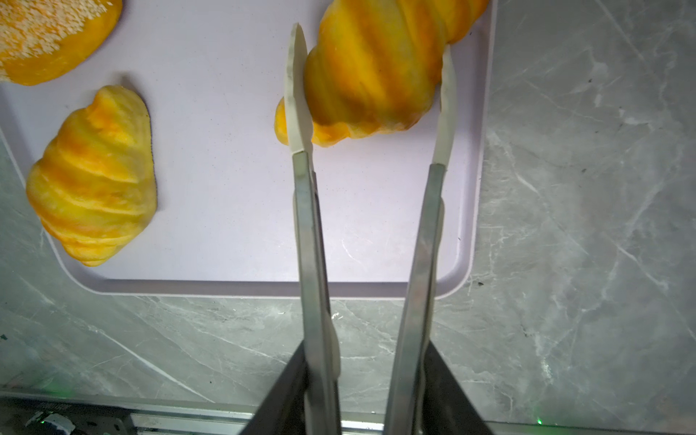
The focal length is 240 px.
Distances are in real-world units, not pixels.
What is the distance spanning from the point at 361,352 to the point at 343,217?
0.139m

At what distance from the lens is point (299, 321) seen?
0.246 meters

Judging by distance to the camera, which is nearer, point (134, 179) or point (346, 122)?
point (346, 122)

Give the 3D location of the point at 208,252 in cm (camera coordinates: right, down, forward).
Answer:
(-14.6, 3.7, 22.8)

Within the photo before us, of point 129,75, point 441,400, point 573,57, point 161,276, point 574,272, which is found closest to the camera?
point 441,400

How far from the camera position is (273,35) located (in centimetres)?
17.0

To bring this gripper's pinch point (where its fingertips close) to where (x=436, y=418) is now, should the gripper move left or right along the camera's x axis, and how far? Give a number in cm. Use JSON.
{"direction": "right", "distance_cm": 2.2}

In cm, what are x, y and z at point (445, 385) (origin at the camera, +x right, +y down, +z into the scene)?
(2.3, 4.7, 6.9)

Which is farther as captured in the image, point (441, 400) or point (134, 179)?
point (134, 179)

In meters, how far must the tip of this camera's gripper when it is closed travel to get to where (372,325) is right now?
0.156

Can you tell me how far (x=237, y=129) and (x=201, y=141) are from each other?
0.033 metres

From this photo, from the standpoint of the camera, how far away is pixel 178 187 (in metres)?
0.211

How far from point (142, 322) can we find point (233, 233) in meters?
0.164

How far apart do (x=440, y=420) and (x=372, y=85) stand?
0.134 metres

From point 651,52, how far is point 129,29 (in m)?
0.357

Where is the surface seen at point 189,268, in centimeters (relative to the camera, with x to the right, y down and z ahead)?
(-16.9, 5.3, 23.5)

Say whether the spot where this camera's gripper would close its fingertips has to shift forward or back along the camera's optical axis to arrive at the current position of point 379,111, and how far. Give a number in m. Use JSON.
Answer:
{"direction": "forward", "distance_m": 0.044}

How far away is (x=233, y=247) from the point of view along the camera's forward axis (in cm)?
22.4

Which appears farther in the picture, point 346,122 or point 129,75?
point 129,75

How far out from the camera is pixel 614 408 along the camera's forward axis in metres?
0.245

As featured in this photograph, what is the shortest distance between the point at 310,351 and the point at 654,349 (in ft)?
1.066

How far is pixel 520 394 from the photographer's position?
25.0 centimetres

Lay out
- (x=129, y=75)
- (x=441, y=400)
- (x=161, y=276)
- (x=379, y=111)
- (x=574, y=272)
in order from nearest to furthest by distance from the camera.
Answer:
(x=441, y=400) → (x=379, y=111) → (x=129, y=75) → (x=574, y=272) → (x=161, y=276)

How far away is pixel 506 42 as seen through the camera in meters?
0.162

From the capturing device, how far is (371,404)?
0.272m

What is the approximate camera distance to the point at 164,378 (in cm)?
28.9

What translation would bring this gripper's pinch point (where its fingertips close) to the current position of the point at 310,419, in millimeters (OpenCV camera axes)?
(-15, 8, -22)
